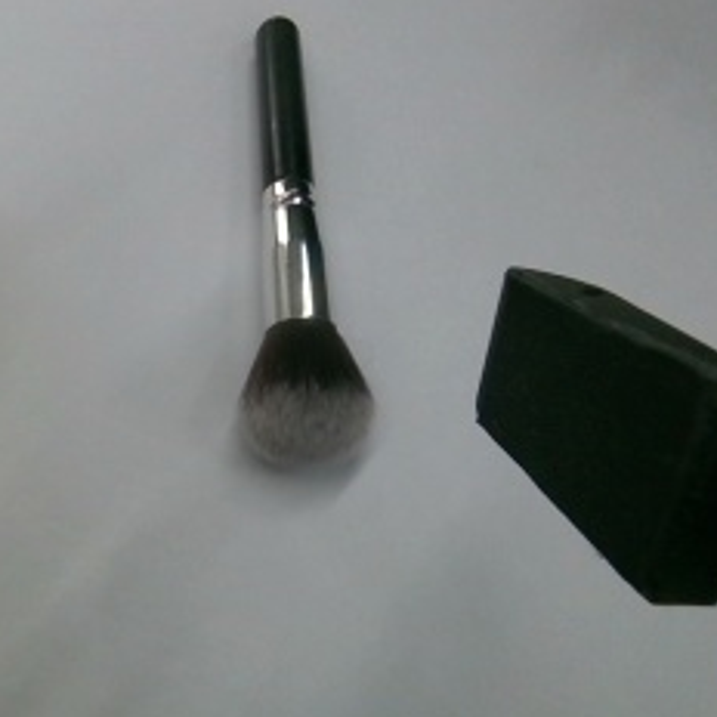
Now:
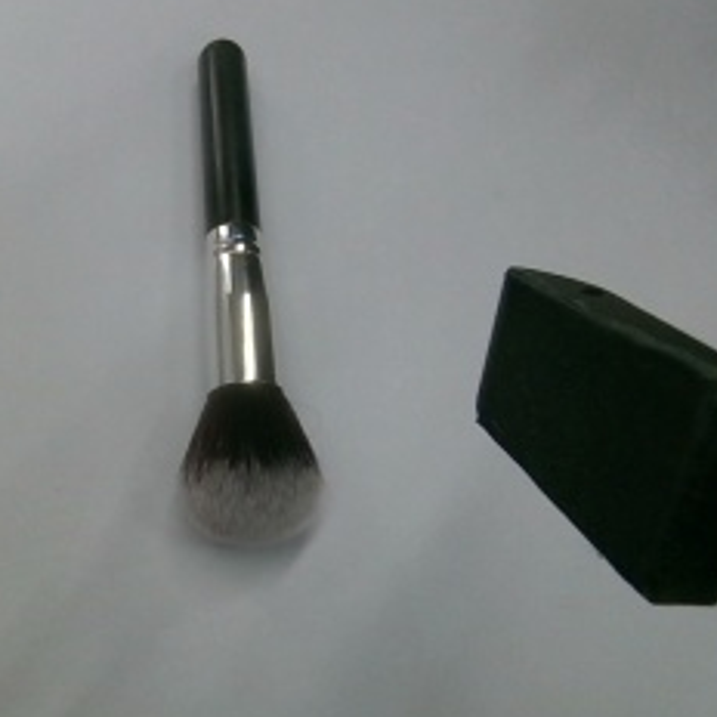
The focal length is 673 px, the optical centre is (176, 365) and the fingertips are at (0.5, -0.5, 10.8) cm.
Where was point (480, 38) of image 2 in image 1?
[523, 23]
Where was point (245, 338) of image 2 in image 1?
[301, 279]
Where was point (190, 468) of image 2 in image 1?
[251, 392]
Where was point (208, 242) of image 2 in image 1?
[265, 198]
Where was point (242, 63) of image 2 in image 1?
[297, 38]
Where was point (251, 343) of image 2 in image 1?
[306, 284]
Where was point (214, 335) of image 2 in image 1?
[272, 278]
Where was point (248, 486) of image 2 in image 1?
[307, 406]
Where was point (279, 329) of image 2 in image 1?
[333, 274]
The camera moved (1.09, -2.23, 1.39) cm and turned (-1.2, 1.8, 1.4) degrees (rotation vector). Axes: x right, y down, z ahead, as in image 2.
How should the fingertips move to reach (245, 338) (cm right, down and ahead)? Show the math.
Match in image 1: (301, 279)
Lens distortion: small
Corrected for the turn = (301, 279) rotated by (1.2, -1.8, -1.4) degrees = (277, 262)
Disparity in y = 262 - 338 = -76 px
Pixels from centre = 262 - 365 = -103 px
Depth = (focal length × move down - pixels from centre × move ahead) / disparity = (673 × (-2.23) - (-103) × 1.39) / (-76) = (-1500.79 - (-143.17)) / (-76) = -1357.62 / (-76) = 17.9 cm
Right of the camera = (x - centre x) × depth / focal length = (245 - 176) × 17.9 / 673 = 1.8 cm
Down from the camera = (y - centre y) × depth / focal length = (338 - 365) × 17.9 / 673 = -0.7 cm
Offset = (right, down, depth) - fingertips = (1.8, -0.7, 17.9) - (0.5, -0.5, 10.8) = (1.3, -0.2, 7.1) cm
Between the fingers? no
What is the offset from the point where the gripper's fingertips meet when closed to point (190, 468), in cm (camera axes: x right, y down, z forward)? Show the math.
Match in image 1: (251, 392)
Lens distortion: small
Corrected for the turn = (251, 392) rotated by (1.2, -1.8, -1.4) degrees = (230, 376)
Disparity in y = 376 - 468 = -92 px
Pixels from centre = 376 - 365 = 11 px
Depth = (focal length × move down - pixels from centre × move ahead) / disparity = (673 × (-2.23) - 11 × 1.39) / (-92) = (-1500.79 - 15.29) / (-92) = -1516.08 / (-92) = 16.5 cm
Right of the camera = (x - centre x) × depth / focal length = (190 - 176) × 16.5 / 673 = 0.3 cm
Down from the camera = (y - centre y) × depth / focal length = (468 - 365) × 16.5 / 673 = 2.5 cm
Offset = (right, down, depth) - fingertips = (0.3, 2.5, 16.5) - (0.5, -0.5, 10.8) = (-0.2, 3.0, 5.7) cm
Between the fingers? no
